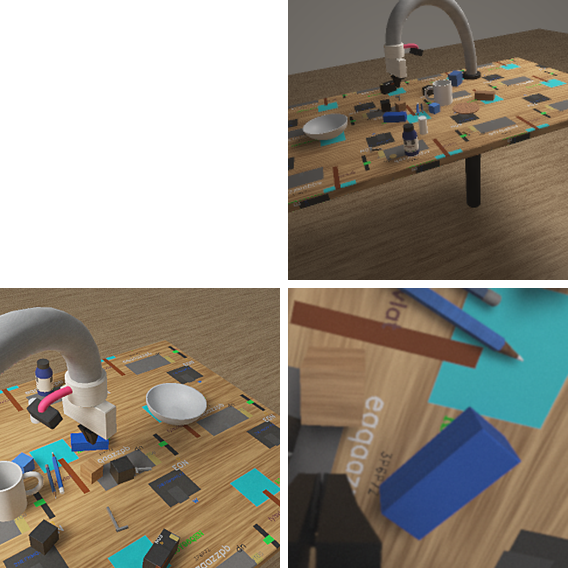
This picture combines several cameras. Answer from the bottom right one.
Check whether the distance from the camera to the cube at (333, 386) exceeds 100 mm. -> yep
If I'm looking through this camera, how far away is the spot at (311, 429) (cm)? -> 22.4 cm
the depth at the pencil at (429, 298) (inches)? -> 7.2 in
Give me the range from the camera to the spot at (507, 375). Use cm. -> 22.6 cm
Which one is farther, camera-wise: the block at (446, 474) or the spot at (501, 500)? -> the spot at (501, 500)
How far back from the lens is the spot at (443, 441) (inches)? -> 9.0 in
